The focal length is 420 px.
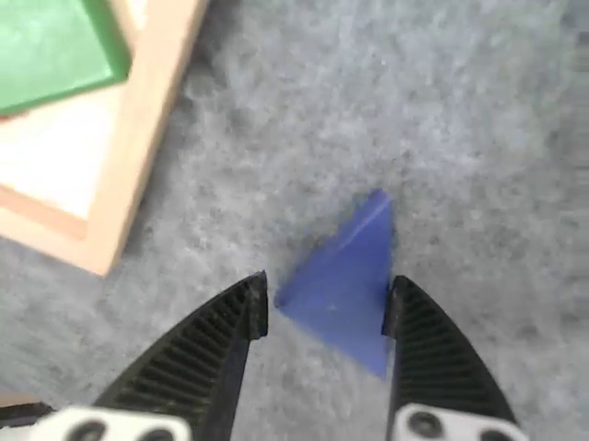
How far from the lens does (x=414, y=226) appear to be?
0.122m

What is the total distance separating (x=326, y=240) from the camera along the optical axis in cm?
12.5

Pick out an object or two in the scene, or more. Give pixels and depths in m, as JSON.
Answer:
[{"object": "wooden tray", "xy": [152, 129], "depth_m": 0.102}]

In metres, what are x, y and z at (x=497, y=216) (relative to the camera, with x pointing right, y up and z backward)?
(0.059, 0.000, -0.119)

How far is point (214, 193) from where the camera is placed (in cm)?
12.0

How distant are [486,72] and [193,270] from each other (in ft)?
0.325

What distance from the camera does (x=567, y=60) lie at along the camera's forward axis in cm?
10.0

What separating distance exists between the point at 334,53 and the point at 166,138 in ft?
0.161

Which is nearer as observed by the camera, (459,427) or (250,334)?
(459,427)

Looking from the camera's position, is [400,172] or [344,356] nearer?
[400,172]

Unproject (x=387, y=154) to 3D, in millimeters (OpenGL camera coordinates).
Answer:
(26, 16, -112)

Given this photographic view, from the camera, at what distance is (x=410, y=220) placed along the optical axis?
121mm

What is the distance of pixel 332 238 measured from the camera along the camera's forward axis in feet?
0.403

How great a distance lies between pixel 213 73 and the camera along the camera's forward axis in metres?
0.105

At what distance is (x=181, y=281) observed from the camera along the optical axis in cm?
13.5

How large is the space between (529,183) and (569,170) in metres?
0.010

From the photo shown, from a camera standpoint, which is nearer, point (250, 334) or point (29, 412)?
point (250, 334)

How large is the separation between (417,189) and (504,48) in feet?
0.131
